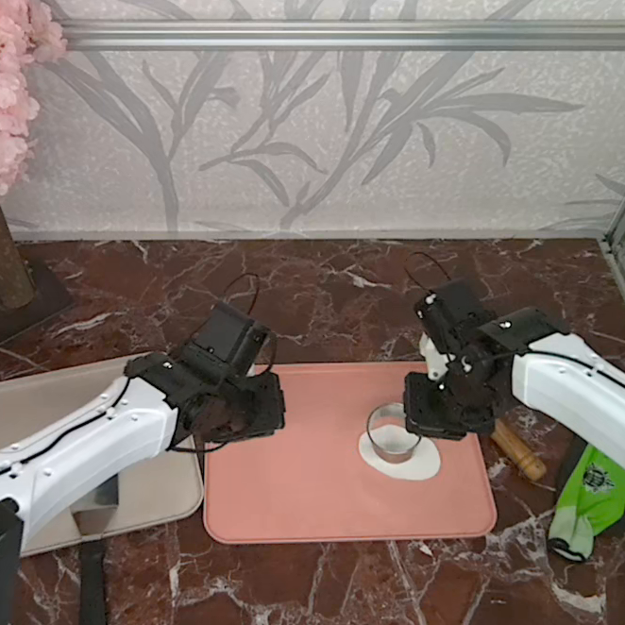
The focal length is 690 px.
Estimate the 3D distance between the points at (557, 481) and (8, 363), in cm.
81.0
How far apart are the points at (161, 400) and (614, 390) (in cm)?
36.9
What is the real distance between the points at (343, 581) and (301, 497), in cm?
11.3
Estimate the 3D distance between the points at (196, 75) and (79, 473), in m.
0.69
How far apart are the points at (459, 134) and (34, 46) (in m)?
0.66
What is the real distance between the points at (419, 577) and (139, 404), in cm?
48.3
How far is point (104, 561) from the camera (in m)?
0.87
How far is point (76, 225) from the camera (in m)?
1.26
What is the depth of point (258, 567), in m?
0.87
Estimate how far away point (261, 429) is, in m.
0.77
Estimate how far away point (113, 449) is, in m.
0.55
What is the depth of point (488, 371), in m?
0.64
